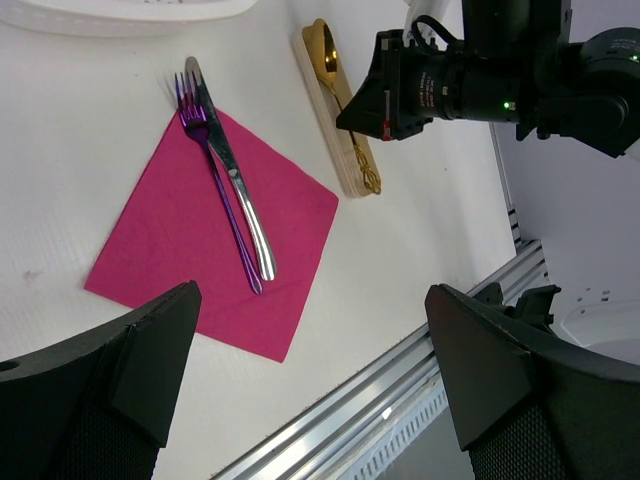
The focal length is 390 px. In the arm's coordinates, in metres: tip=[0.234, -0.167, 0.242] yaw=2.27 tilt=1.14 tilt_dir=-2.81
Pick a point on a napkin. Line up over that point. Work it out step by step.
Napkin: pixel (172, 237)
Spot straight below the gripper: (147, 292)
Gap right in the image ≈ 0.018 m
Gap up in the image ≈ 0.048 m
Image right, in the arm's axes = (cos(yaw), sin(yaw)) = (cos(2.27), sin(2.27)) = (-0.644, 0.765)
Image up, in the arm's axes = (-sin(yaw), cos(yaw)) = (-0.765, -0.644)
Move = gap right * image right + gap up * image up = 0.018 * (-0.644, 0.765) + 0.048 * (-0.765, -0.644) = (-0.048, -0.017) m
Target = tip + move = (0.234, -0.167) + (-0.048, -0.017) = (0.186, -0.184) m
Length of the move = sqrt((-0.048)^2 + (-0.017)^2) = 0.051 m
Already lined up (within 0.02 m)? 0.051 >= 0.02, so no
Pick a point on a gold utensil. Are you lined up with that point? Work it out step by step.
Gold utensil: pixel (318, 40)
Spot straight below the gripper: (147, 292)
Gap right in the image ≈ 0.149 m
Gap up in the image ≈ 0.269 m
Image right, in the arm's axes = (cos(yaw), sin(yaw)) = (cos(2.27), sin(2.27)) = (-0.644, 0.765)
Image up, in the arm's axes = (-sin(yaw), cos(yaw)) = (-0.765, -0.644)
Move = gap right * image right + gap up * image up = 0.149 * (-0.644, 0.765) + 0.269 * (-0.765, -0.644) = (-0.302, -0.059) m
Target = tip + move = (0.234, -0.167) + (-0.302, -0.059) = (-0.068, -0.226) m
Length of the move = sqrt((-0.302)^2 + (-0.059)^2) = 0.308 m
Lined up (within 0.02 m)? 0.308 >= 0.02, so no
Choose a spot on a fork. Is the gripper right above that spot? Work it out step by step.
Fork: pixel (190, 107)
Spot straight below the gripper: (147, 292)
Gap right in the image ≈ 0.025 m
Gap up in the image ≈ 0.166 m
Image right, in the arm's axes = (cos(yaw), sin(yaw)) = (cos(2.27), sin(2.27)) = (-0.644, 0.765)
Image up, in the arm's axes = (-sin(yaw), cos(yaw)) = (-0.765, -0.644)
Move = gap right * image right + gap up * image up = 0.025 * (-0.644, 0.765) + 0.166 * (-0.765, -0.644) = (-0.143, -0.088) m
Target = tip + move = (0.234, -0.167) + (-0.143, -0.088) = (0.091, -0.255) m
Length of the move = sqrt((-0.143)^2 + (-0.088)^2) = 0.168 m
Lined up (within 0.02 m)? 0.168 >= 0.02, so no
